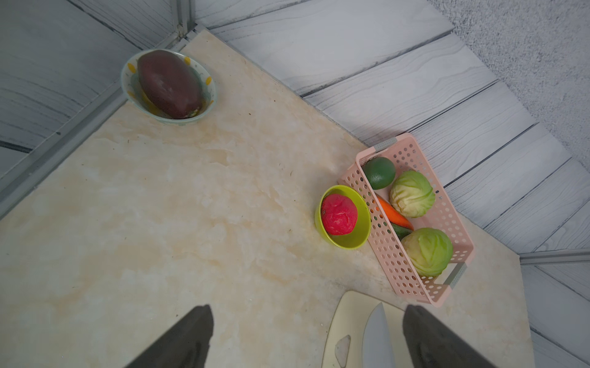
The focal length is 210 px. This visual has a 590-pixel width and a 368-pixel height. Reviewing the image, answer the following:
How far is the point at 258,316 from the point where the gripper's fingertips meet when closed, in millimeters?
251

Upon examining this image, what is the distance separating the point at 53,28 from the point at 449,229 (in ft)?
2.40

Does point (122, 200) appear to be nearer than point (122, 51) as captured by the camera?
Yes

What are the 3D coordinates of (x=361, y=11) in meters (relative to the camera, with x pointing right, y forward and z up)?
(0.102, 0.348, 0.288)

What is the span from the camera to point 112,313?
9.58 inches

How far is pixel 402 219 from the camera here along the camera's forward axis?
0.46 metres

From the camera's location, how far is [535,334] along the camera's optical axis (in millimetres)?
607

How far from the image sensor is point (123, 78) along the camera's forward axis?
27.8 cm

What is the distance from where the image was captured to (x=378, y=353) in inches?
14.50

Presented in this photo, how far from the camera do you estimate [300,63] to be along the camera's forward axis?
0.44m

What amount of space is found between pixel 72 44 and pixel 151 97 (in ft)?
0.38

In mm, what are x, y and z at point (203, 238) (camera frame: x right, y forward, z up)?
(-146, 307, -63)

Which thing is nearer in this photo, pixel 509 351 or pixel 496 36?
pixel 496 36

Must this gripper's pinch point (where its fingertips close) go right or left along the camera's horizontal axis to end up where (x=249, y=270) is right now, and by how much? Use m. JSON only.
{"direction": "left", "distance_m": 0.081}

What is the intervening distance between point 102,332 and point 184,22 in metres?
0.50

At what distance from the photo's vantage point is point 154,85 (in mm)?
282

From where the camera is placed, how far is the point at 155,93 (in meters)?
0.29

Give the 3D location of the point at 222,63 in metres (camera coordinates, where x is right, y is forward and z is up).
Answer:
(-0.159, 0.417, 0.246)

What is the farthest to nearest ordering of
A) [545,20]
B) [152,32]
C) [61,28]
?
[152,32]
[545,20]
[61,28]

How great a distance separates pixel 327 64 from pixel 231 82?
7.80 inches

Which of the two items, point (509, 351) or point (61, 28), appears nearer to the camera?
point (61, 28)

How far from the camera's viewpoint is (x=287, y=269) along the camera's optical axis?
346 millimetres

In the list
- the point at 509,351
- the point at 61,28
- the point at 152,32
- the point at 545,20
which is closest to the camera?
the point at 61,28

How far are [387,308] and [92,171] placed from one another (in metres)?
0.52

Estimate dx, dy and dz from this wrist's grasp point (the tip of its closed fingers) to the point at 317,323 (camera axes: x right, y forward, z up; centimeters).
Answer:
(2.6, 24.5, -14.9)

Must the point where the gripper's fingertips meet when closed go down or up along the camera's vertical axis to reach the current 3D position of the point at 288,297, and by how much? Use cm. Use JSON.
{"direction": "down", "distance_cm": 10.7}

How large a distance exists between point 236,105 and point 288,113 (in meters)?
0.11
